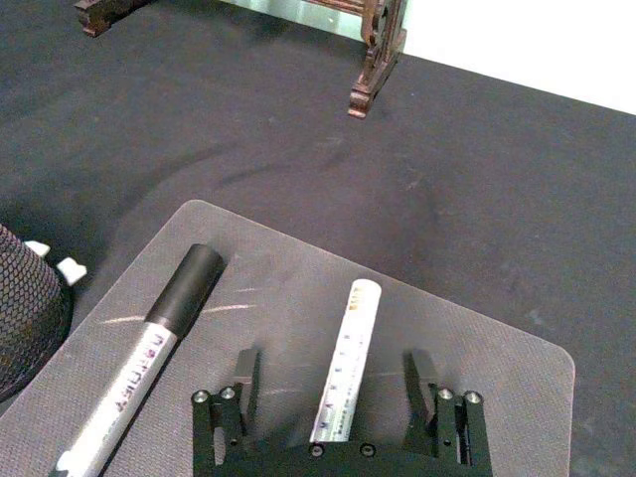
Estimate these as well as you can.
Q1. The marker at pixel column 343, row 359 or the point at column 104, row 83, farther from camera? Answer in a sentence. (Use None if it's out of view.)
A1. Between the marker at pixel column 343, row 359 and the point at column 104, row 83, the greater distance from the camera belongs to the point at column 104, row 83.

